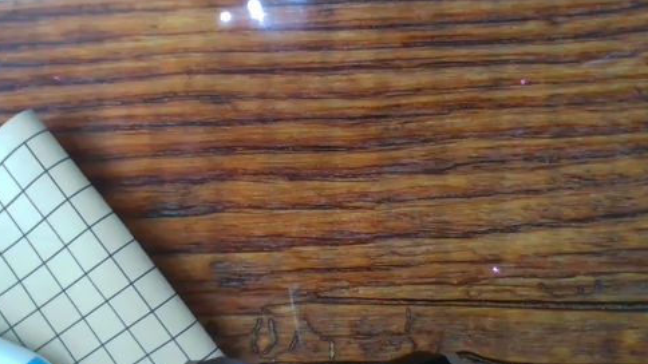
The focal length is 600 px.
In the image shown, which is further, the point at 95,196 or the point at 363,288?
the point at 363,288

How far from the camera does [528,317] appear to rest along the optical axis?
1.357 feet

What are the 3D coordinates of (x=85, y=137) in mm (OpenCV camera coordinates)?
(-162, -30, 415)

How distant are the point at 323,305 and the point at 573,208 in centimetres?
18.5

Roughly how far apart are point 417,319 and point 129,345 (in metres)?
0.19

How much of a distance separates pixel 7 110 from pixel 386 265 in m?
0.28

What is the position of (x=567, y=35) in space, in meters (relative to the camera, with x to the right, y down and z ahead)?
(0.168, -0.101, 0.419)

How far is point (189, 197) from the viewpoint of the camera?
16.33 inches

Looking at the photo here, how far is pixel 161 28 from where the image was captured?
417 mm

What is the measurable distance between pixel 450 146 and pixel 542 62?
8.6cm

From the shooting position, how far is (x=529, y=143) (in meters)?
0.42

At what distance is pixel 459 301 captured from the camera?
414mm

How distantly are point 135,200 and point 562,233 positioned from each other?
11.57 inches

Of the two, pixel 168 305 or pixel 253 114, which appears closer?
pixel 168 305

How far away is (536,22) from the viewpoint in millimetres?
419

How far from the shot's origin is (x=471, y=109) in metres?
0.42

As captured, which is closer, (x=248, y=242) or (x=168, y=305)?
(x=168, y=305)

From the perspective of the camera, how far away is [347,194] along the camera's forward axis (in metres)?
0.41

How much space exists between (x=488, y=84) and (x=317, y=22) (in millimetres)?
125

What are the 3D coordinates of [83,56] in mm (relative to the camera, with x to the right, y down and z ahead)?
(-163, -85, 416)

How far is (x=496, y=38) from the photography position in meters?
0.42
